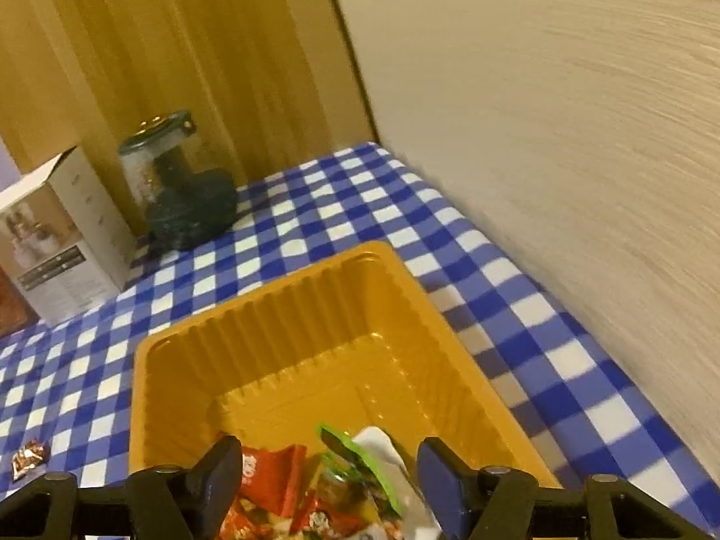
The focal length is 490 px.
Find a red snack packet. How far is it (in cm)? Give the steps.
Position in the image: (270, 484)
Endpoints: (269, 512), (274, 451)
Span in pixels = √((274 - 269)² + (512 - 451)²) = 61 px
True span ≈ 3.9 cm
Distance = focal length × true span / span in pixels = 490 × 3.9 / 61 = 31.3 cm
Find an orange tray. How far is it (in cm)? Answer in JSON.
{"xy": [343, 344], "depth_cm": 40.0}
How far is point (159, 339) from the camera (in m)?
0.374
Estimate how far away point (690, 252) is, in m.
0.193
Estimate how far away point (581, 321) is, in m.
0.339
